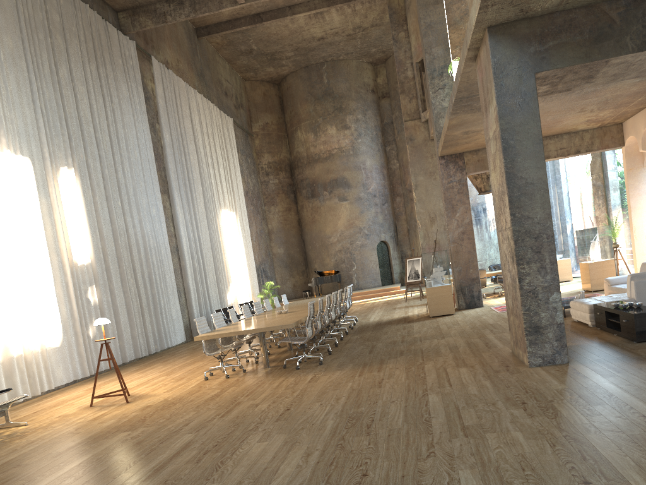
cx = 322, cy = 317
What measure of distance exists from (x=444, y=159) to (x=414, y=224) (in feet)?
47.9

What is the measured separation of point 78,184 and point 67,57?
2.94 m

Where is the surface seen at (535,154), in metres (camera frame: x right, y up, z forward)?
(2.38, 1.82, 6.20)

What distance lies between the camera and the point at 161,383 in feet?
31.3

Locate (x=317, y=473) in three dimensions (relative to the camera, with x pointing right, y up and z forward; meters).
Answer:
(-0.04, -1.14, 4.06)

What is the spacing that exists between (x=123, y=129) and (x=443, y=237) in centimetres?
1170

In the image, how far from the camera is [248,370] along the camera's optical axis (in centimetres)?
946

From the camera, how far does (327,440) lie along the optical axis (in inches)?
190

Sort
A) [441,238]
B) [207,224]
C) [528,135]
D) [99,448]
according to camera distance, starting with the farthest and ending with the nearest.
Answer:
[441,238], [207,224], [528,135], [99,448]

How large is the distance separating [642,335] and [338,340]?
6.10 metres

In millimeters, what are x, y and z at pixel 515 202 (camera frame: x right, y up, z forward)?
(2176, 1303, 6280)

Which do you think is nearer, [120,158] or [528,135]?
[528,135]

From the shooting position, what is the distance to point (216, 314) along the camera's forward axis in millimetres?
10089

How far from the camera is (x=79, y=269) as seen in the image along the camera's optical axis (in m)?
11.7

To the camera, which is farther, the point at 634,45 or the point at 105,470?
the point at 634,45

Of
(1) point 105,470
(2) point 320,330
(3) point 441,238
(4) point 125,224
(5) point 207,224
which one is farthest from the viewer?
(3) point 441,238

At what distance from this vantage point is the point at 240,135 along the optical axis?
25693mm

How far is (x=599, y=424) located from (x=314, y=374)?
4.49 metres

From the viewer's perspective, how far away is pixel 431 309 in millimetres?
13223

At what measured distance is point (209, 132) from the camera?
828 inches

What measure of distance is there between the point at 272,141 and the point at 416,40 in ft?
35.1

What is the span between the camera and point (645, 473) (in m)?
3.25

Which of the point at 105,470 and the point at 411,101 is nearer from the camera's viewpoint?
the point at 105,470
